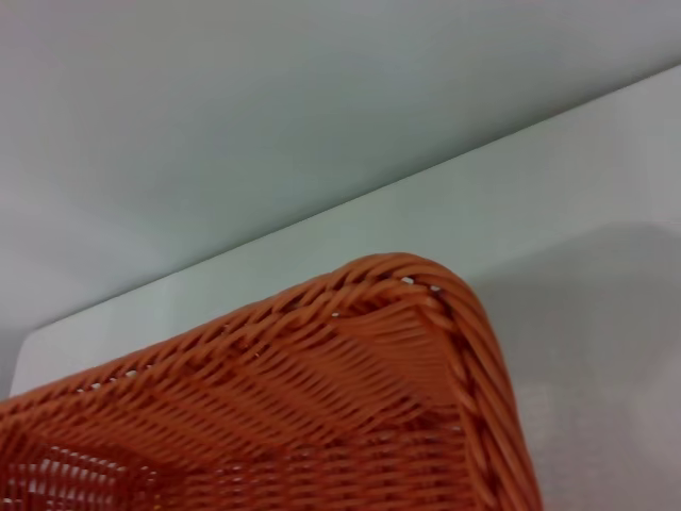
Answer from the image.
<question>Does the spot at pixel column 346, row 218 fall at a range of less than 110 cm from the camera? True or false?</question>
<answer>True</answer>
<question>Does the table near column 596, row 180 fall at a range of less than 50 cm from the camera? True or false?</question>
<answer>True</answer>
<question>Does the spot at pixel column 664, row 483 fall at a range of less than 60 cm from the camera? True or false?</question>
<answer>True</answer>
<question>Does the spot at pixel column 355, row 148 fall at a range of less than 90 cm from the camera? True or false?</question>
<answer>True</answer>
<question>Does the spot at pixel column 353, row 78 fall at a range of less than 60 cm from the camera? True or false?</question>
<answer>True</answer>
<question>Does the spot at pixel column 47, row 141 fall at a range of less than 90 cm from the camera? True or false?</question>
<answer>True</answer>
